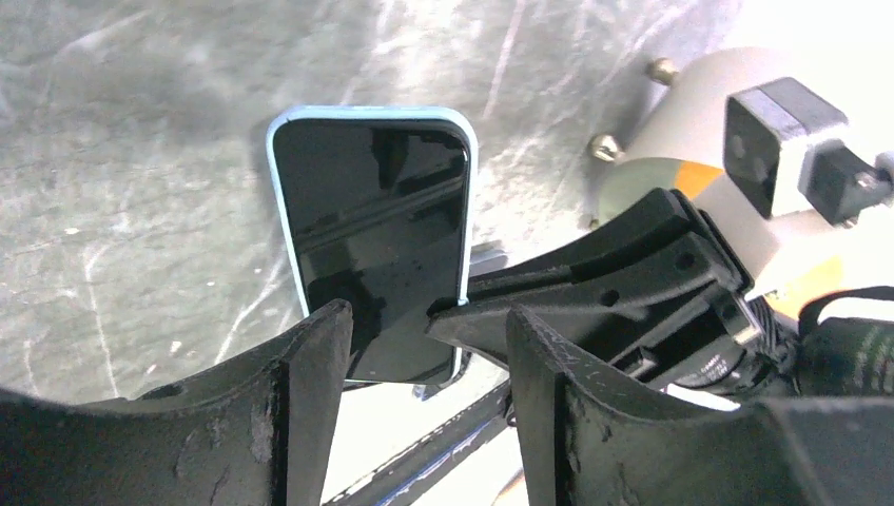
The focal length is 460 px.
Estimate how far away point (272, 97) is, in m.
0.189
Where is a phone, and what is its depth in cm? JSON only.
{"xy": [373, 166], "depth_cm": 16.4}
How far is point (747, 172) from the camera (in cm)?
18.3
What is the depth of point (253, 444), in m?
0.075
